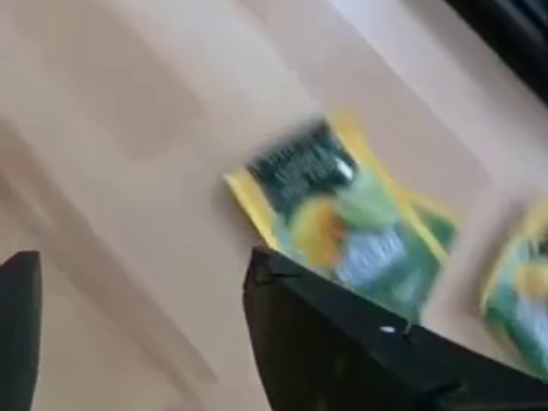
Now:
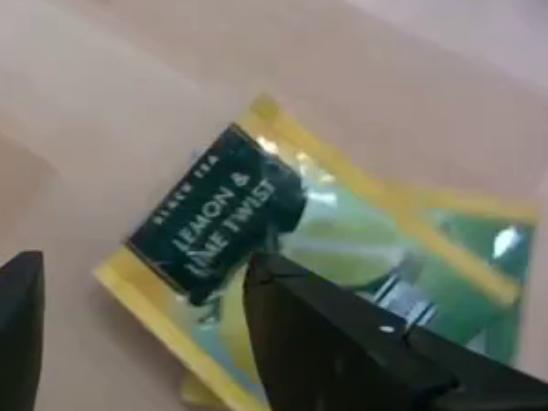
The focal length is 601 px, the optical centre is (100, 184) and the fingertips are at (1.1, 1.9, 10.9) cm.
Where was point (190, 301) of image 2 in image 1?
[277, 212]
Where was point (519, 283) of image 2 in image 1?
[446, 253]
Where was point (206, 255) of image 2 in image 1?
[294, 188]
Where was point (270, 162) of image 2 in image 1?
[339, 146]
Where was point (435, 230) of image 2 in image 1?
[414, 212]
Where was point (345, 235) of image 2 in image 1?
[371, 200]
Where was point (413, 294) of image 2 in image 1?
[398, 241]
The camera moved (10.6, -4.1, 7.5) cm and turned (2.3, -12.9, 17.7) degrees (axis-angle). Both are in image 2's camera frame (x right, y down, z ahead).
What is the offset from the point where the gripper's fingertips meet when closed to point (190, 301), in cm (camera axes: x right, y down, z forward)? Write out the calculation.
In image 1: (277, 212)
Lens distortion: small
Without the rotation = (277, 212) rotated by (-2.3, 12.9, -17.7) degrees = (440, 157)
Shift in x = 440 - 190 = 250 px
Pixels from centre = 440 - 100 = 340 px
Depth = (focal length * move right - pixels from centre * move ahead) / shift = (601 * 10.6 - 340 * 7.5) / 250 = (6370.6 - 2550) / 250 = 3820.6 / 250 = 15.3 cm
Right of the camera = (x - centre x) * depth / focal length = (190 - 100) * 15.3 / 601 = 2.3 cm
Down from the camera = (y - centre y) * depth / focal length = (301 - 184) * 15.3 / 601 = 3.0 cm
From the fingertips = (right, down, depth) - fingertips = (2.3, 3.0, 15.3) - (1.1, 1.9, 10.9) = (1.2, 1.1, 4.4) cm
Between the fingers? no
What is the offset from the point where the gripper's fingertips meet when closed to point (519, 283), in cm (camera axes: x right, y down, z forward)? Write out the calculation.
In image 1: (446, 253)
Lens distortion: small
Without the rotation = (446, 253) rotated by (-2.3, 12.9, -17.7) degrees = (666, 140)
Shift in x = 666 - 519 = 147 px
Pixels from centre = 666 - 100 = 566 px
Depth = (focal length * move right - pixels from centre * move ahead) / shift = (601 * 10.6 - 566 * 7.5) / 147 = (6370.6 - 4245) / 147 = 2125.6 / 147 = 14.5 cm
Right of the camera ≈ 10.3 cm
Down from the camera ≈ 2.4 cm
From the fingertips = (right, down, depth) - fingertips = (10.3, 2.4, 14.5) - (1.1, 1.9, 10.9) = (9.2, 0.5, 3.6) cm
Between the fingers? no
